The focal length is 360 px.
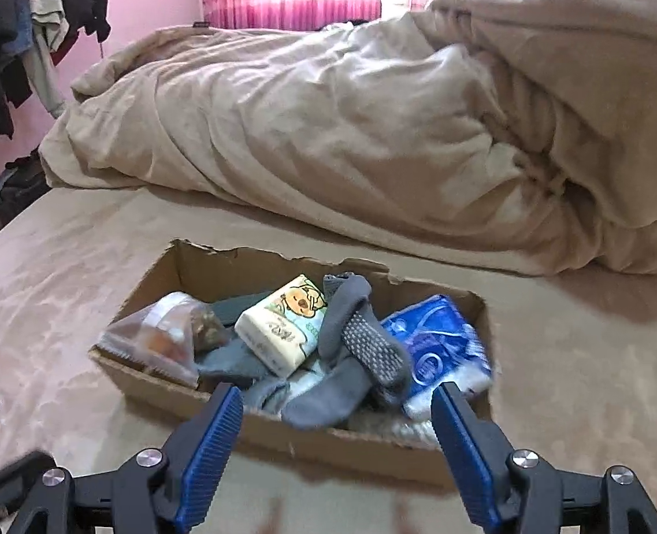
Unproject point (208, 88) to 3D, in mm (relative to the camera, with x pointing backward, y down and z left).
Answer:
(-425, -246, 164)

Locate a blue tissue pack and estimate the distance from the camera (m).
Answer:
(434,346), 0.205 m

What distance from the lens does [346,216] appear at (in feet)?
1.286

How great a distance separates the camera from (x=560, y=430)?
0.708 feet

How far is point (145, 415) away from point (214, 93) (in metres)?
0.394

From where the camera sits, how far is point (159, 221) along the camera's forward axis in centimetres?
44.1

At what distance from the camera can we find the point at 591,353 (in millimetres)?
273

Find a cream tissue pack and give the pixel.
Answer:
[284,329]

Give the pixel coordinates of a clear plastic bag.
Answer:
(157, 333)

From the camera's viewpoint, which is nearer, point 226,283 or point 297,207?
point 226,283

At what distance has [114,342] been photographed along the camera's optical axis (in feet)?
0.664

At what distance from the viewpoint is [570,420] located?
0.222 meters

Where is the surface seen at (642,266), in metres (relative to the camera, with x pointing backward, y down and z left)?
(-0.364, -0.012, -0.451)

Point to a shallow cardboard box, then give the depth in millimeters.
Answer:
(284,441), 188 millimeters

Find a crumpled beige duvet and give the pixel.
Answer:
[429, 134]

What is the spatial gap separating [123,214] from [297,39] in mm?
460

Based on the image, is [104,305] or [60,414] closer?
[60,414]

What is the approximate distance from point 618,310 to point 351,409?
1.191 ft

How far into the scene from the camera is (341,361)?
0.199m

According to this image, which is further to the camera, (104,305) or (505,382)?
(104,305)

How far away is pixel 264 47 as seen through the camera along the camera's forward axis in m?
0.564

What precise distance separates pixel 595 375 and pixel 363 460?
9.53 inches
